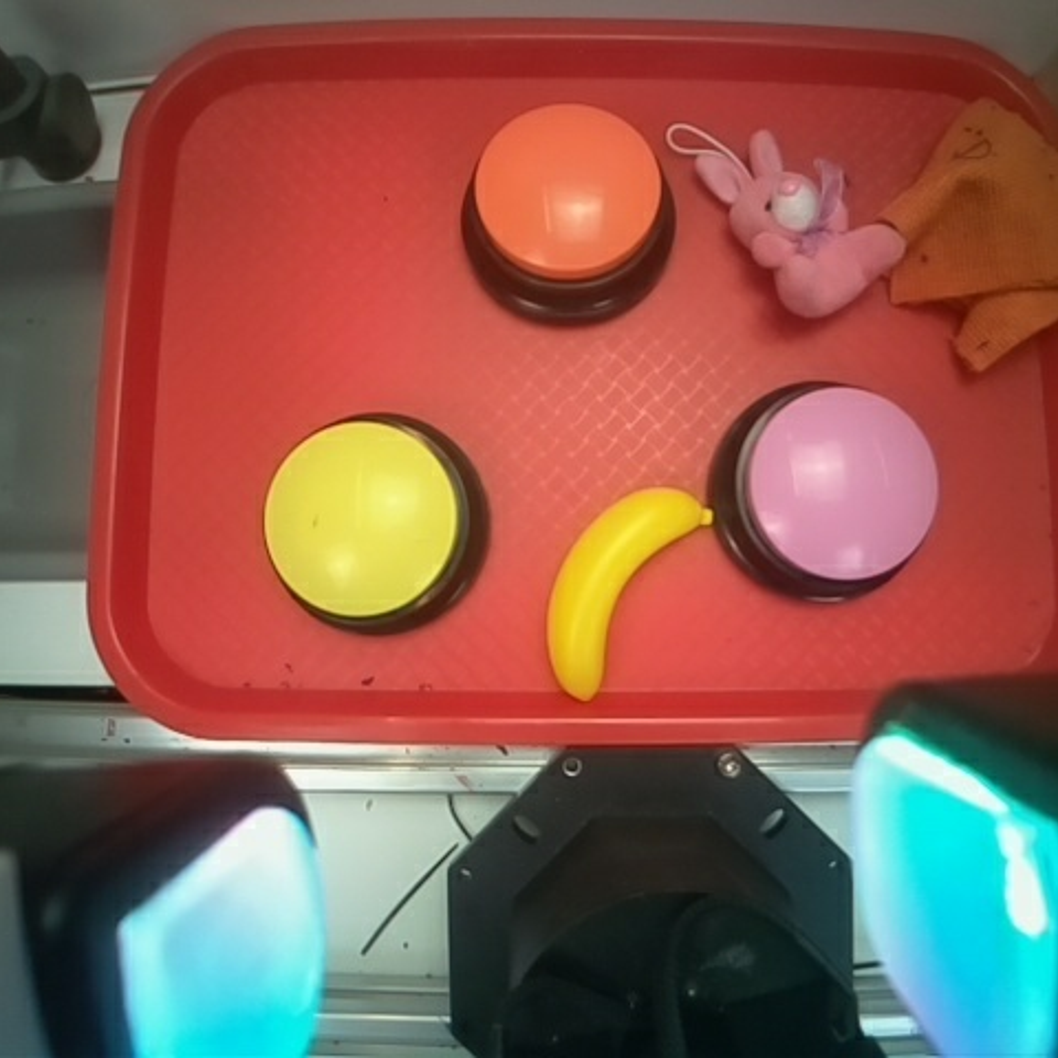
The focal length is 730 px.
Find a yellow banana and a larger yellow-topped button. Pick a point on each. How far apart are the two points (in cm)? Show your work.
Yellow banana: pixel (607, 591), depth ≈ 27.8 cm
Larger yellow-topped button: pixel (364, 519), depth ≈ 25.9 cm
Difference in the image plane ≈ 9.1 cm
Depth difference = 27.8 - 25.9 = 1.9 cm
Straight-line distance = √(difference in the image plane² + depth difference²) = √(9.1² + 1.9²) = 9.3 cm
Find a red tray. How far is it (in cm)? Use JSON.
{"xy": [254, 289], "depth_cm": 30.0}
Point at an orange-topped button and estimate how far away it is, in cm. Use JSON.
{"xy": [565, 197], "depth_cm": 27.1}
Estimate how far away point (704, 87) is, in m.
0.312
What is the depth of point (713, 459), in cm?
29.7
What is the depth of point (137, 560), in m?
0.288
